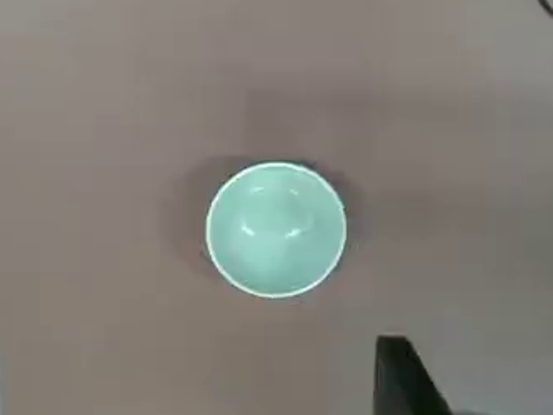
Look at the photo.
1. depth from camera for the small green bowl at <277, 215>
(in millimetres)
591 millimetres
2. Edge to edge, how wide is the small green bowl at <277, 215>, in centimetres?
12.1 centimetres
